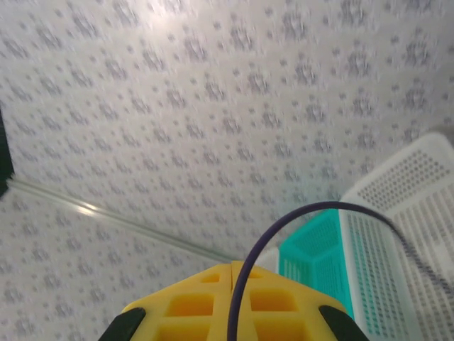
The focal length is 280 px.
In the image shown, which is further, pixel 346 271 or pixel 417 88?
pixel 346 271

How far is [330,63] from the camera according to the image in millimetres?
473

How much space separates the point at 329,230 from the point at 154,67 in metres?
0.57

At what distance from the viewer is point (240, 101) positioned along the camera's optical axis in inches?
21.85

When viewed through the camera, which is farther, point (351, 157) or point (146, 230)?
point (146, 230)

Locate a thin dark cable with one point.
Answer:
(298, 211)

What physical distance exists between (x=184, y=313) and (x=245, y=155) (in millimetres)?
593

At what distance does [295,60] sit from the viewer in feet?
1.57

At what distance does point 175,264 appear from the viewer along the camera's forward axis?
950 mm

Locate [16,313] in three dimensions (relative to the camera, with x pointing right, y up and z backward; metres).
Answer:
(-0.539, -0.363, -0.699)

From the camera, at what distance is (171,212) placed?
882 mm

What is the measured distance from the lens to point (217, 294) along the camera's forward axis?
7.0 cm

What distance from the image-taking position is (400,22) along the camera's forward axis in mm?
414

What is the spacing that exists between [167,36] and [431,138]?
0.51 m

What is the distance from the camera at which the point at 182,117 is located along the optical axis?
607 millimetres

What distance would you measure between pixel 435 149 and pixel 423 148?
1.8 centimetres

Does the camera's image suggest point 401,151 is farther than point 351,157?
No

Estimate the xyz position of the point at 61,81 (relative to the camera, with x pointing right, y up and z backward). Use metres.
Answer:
(-0.355, 0.190, -0.587)
